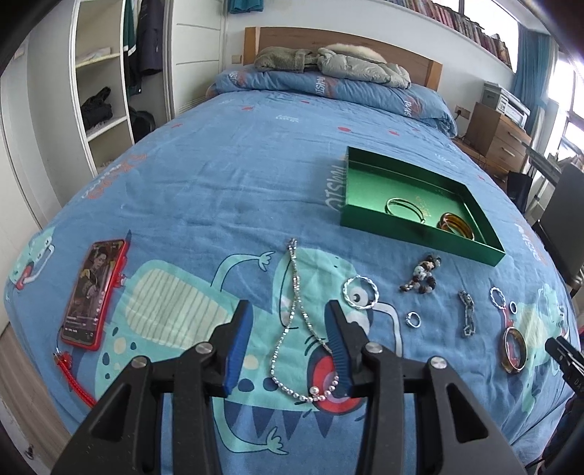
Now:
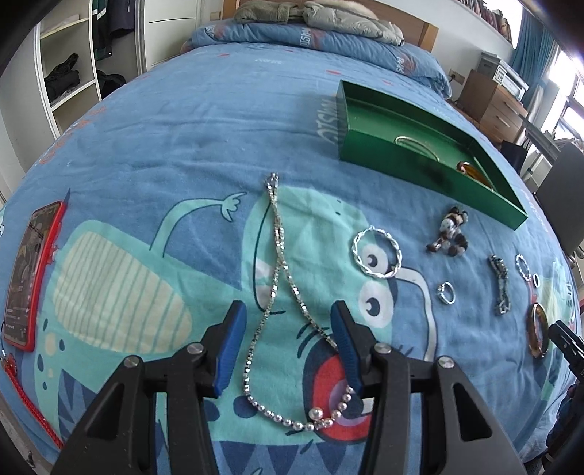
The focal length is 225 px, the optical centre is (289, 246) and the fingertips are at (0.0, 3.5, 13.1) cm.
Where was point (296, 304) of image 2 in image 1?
[305, 324]
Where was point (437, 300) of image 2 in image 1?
[405, 325]
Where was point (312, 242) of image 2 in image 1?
[317, 285]
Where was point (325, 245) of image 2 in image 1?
[325, 288]
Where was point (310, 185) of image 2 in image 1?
[317, 246]
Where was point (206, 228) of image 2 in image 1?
[248, 275]
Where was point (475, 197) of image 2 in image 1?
[451, 245]
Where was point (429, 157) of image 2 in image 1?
[412, 217]
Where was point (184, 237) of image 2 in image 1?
[234, 279]
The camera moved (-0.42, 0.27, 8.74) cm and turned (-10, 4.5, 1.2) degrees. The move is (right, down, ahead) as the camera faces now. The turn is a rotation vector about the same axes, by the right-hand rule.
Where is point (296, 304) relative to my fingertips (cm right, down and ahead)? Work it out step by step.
Same point in image 1: (305, 324)
Lens distortion: too large to triangulate
Depth ≈ 12.9 cm
Right of the camera ≈ 0.5 cm
Down from the camera ≈ 3.5 cm
From the fingertips = (right, down, depth) − fingertips = (0.5, 3.5, 12.9) − (0.0, 3.5, 13.1) = (0.5, 0.0, -0.2) cm
Between the fingers? yes
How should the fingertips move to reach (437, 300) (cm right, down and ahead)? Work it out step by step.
Same point in image 1: (405, 325)
Lens distortion: too large to triangulate
Depth ≈ 13.9 cm
Right of the camera ≈ 11.3 cm
Down from the camera ≈ 4.1 cm
From the fingertips = (right, down, depth) − fingertips = (11.3, 4.1, 13.9) − (0.0, 3.5, 13.1) = (11.3, 0.6, 0.8) cm
Between the fingers? no
